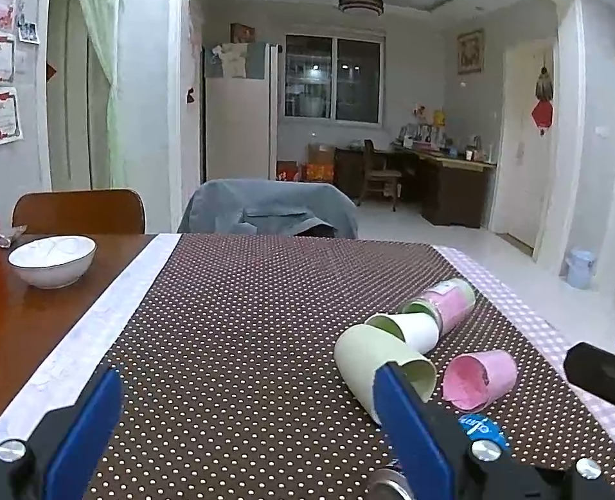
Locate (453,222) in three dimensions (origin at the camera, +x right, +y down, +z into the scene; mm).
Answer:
(1636, -311, 4200)

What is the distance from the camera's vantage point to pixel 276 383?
430 millimetres

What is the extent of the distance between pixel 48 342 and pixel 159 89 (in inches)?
89.24

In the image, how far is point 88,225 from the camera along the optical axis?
3.323 ft

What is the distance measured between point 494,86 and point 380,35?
5.910 ft

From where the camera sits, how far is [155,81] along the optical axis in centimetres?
226.1

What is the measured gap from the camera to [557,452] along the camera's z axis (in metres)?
0.325

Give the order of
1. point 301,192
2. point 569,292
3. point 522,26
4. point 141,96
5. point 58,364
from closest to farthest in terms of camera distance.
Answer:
point 58,364, point 301,192, point 141,96, point 569,292, point 522,26

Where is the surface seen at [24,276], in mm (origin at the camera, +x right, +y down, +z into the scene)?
(-489, 42, 557)

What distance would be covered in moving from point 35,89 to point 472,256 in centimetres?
339.2

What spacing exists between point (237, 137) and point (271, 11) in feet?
6.720

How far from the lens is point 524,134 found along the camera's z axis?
3.650 m

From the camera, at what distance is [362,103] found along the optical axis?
16.841 ft

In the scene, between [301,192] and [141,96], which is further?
[141,96]

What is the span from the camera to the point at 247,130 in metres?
3.980

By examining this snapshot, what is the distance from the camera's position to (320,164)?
5.136 meters

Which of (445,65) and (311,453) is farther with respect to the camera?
(445,65)

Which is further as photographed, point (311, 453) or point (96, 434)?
point (311, 453)

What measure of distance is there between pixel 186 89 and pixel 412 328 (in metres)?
2.770

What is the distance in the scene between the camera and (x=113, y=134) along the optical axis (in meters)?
2.211

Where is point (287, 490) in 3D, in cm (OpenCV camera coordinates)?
(-1.0, 20.1, 28.7)

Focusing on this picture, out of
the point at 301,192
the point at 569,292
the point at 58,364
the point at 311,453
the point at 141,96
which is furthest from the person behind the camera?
the point at 569,292

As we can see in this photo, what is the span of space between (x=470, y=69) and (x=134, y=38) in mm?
3920
